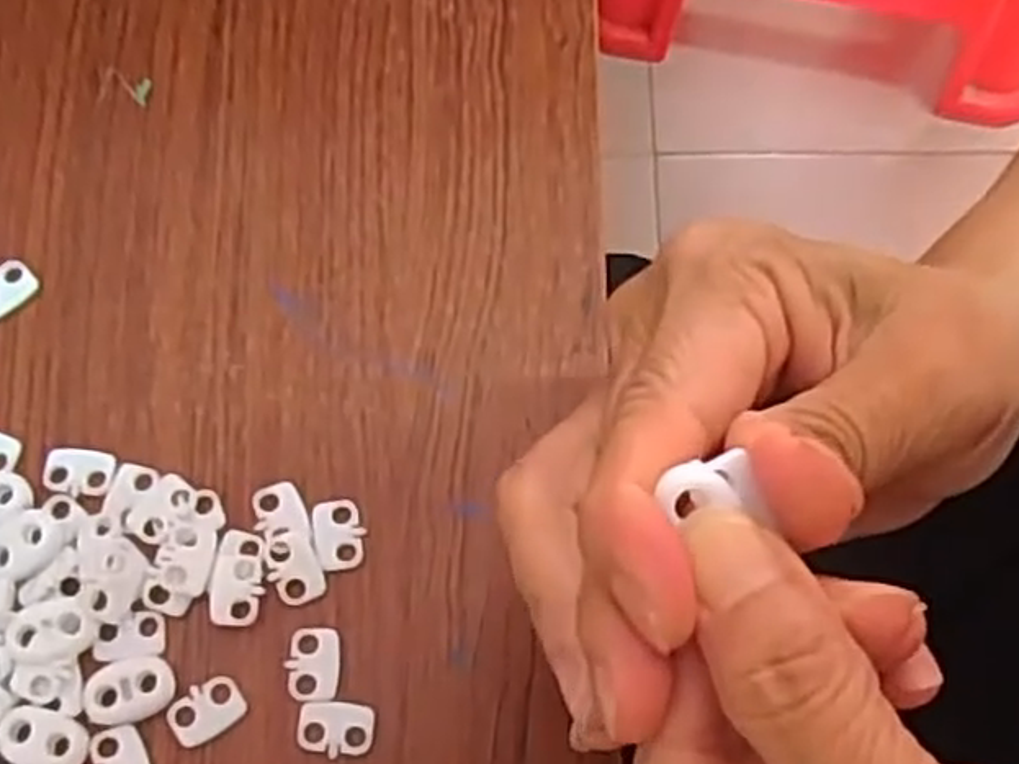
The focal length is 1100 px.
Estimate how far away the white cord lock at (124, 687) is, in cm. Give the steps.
Opposite edges: (83, 691), (175, 691)
Physical span ≈ 2.3 cm
Span in the image = 175 - 83 = 92 px
Distance = focal length × physical span / span in the image = 1100 × 2.3 / 92 = 27.5 cm
